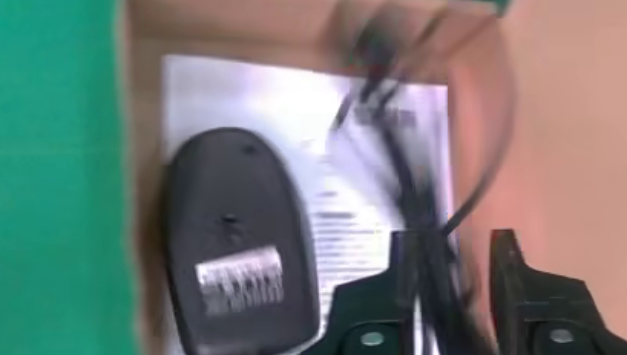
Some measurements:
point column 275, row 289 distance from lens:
11.5 in
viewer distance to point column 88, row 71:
12.7 in
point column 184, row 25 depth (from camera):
12.7 in
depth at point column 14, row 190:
11.8 in
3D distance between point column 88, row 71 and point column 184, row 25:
1.9 in
